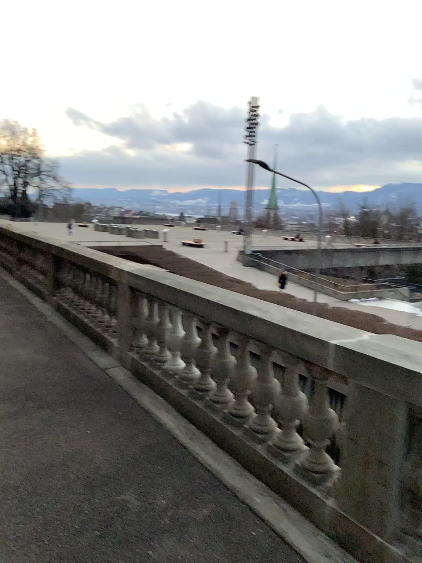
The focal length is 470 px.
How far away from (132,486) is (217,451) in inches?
28.2

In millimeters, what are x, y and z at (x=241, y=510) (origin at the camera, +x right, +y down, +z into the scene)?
(183, 1358, 2707)

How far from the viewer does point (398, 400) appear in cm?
210

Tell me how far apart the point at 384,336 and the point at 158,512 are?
62.2 inches

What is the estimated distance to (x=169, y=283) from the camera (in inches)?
161

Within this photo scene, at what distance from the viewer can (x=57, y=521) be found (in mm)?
2494

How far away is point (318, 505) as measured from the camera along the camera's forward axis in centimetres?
257

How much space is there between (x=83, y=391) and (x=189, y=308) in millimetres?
1282

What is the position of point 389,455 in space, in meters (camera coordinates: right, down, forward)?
(0.82, 0.83, 2.15)

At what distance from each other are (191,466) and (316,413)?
98 cm

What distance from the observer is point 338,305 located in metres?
3.04

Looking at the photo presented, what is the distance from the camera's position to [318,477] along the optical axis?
2693mm

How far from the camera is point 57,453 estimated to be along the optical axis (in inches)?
124

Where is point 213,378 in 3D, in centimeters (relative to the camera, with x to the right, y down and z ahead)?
(2, 82, 371)

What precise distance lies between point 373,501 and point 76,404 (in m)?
2.55

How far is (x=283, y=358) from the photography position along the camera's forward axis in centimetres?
291

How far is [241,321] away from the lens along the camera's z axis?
318 cm

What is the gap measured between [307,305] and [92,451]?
1.77m
